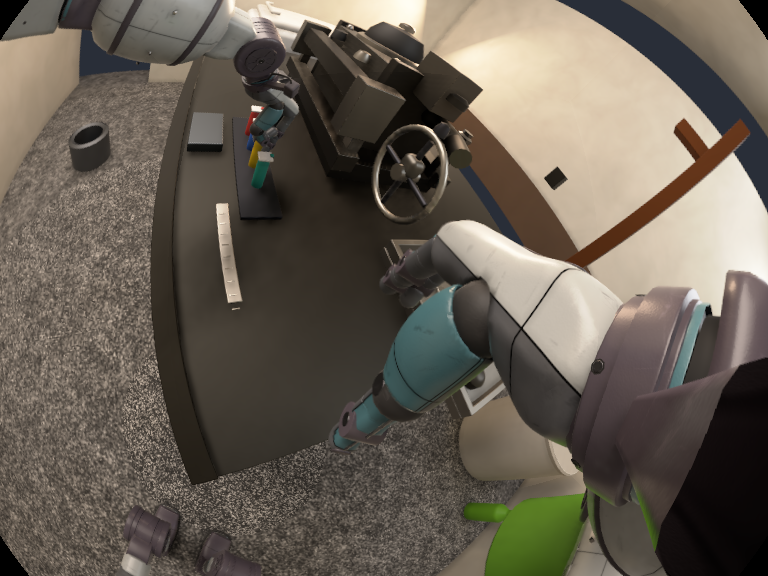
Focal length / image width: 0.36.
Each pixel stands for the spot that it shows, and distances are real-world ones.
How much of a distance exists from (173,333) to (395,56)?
34.40 inches

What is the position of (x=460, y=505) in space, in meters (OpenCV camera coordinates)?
(0.416, 1.183, 1.131)

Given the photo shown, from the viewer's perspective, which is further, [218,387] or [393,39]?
[393,39]

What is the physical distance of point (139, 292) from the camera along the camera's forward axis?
83.9cm

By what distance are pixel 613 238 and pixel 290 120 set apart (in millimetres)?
897

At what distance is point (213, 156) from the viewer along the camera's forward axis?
1.667 feet

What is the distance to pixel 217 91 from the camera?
624mm

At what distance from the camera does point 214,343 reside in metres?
0.354

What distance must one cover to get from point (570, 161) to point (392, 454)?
2182mm

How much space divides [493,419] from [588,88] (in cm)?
234.6

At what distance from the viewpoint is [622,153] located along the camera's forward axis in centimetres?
121.1

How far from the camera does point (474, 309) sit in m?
0.091

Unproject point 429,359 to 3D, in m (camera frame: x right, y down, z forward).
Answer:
(0.017, 0.027, 0.100)

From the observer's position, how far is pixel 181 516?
54.0cm

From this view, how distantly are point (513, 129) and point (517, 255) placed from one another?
2.378m

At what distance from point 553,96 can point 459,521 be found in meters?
2.919

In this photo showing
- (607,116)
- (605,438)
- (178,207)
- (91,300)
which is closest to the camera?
(605,438)

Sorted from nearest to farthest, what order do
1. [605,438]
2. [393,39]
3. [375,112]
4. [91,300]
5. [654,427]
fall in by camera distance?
[654,427] < [605,438] < [375,112] < [393,39] < [91,300]

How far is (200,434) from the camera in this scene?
266 millimetres

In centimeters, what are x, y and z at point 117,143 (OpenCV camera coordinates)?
(-169.1, -91.7, 97.7)

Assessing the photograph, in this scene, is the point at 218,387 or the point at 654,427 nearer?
the point at 654,427

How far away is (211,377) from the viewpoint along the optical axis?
328 mm
